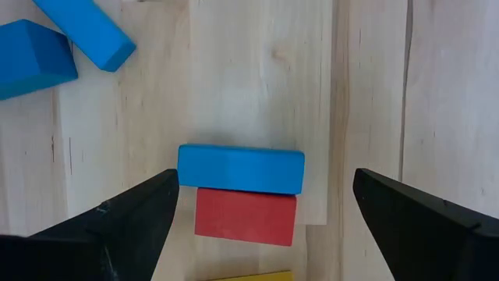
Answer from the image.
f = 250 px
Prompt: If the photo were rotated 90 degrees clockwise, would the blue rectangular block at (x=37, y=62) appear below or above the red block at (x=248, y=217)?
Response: above

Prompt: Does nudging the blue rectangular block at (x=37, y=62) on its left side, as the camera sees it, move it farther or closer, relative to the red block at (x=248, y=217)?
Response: closer

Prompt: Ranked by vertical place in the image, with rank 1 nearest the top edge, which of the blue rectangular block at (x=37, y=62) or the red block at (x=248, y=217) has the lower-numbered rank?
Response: the blue rectangular block

